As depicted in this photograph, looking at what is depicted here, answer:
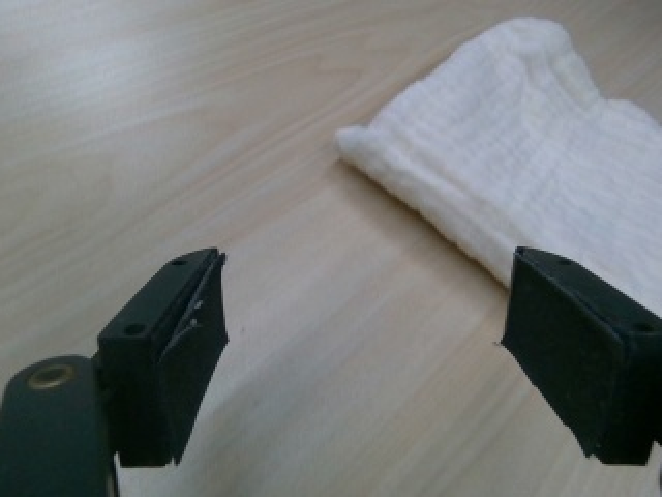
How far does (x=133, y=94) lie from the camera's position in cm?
19.7

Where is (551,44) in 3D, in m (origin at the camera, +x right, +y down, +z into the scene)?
(0.107, -0.099, 0.218)

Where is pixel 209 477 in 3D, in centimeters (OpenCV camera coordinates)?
(-3.4, 6.4, 12.3)

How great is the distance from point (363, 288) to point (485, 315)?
47mm

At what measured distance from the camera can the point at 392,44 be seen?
0.836 feet

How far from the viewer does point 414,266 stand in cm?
17.5

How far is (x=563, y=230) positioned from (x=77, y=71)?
219 mm

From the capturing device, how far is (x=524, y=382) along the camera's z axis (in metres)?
0.157

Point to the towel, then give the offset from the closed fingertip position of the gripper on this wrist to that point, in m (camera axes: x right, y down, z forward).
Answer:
(547,177), offset (0.084, -0.037, 0.079)

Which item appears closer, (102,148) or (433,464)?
(433,464)

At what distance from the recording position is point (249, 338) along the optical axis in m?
0.147

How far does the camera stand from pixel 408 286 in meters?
0.169

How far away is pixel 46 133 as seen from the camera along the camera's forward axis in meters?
0.177

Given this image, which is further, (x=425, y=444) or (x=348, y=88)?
(x=348, y=88)

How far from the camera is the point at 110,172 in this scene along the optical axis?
172 millimetres

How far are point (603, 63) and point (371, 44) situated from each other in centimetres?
15.5

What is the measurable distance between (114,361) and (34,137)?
0.511 feet

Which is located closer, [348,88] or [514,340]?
[514,340]
